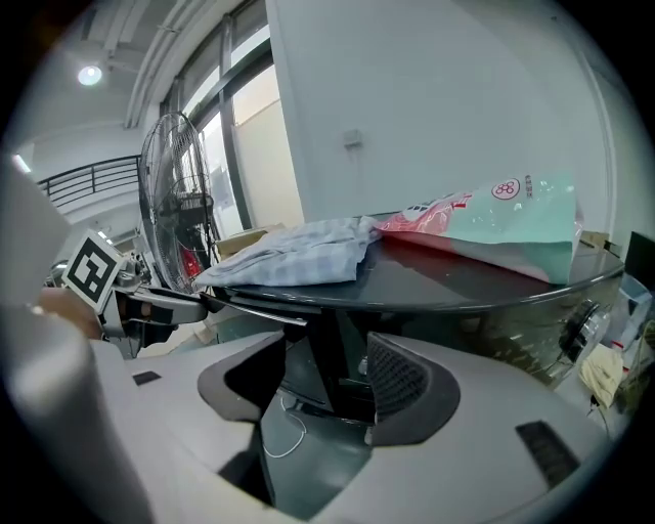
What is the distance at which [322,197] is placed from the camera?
849mm

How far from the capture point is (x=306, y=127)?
0.713 metres

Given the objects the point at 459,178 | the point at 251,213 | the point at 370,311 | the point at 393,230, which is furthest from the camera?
the point at 251,213

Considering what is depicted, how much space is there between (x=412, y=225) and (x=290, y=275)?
0.145 metres

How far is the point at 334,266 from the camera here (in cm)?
12.1

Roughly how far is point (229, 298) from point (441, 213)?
0.258 meters

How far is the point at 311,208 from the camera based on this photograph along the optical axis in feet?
2.959

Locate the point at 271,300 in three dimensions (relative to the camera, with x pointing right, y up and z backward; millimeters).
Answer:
(-53, -38, -143)

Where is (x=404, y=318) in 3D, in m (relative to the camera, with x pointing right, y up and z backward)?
(0.051, -0.038, -0.092)

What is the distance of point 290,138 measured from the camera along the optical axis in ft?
2.523

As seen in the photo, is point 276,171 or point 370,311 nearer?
point 370,311

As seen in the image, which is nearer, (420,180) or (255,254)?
(255,254)

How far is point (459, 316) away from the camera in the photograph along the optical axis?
7.6 cm

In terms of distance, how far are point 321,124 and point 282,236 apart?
2.738 ft

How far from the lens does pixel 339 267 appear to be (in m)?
0.120

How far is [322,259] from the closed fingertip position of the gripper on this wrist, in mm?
58

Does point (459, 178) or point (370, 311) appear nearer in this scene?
point (370, 311)

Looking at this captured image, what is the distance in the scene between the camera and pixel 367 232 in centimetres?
18.4

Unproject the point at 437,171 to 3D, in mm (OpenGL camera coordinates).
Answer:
(520, 421, -571)

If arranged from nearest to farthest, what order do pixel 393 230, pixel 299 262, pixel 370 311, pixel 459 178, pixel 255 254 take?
pixel 370 311 → pixel 299 262 → pixel 255 254 → pixel 393 230 → pixel 459 178

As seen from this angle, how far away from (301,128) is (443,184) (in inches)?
32.21

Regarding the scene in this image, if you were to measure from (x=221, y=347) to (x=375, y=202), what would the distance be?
0.829 meters

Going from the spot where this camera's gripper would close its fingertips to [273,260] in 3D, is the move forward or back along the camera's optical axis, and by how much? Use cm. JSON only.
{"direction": "forward", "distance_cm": 4.5}

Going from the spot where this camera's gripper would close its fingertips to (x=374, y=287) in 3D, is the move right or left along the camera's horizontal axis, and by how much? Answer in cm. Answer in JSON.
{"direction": "right", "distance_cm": 4.4}

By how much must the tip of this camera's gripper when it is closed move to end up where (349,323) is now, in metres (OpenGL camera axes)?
(0.026, 0.003, -0.012)

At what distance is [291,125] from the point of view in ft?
2.396

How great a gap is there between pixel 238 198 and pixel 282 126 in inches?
35.23
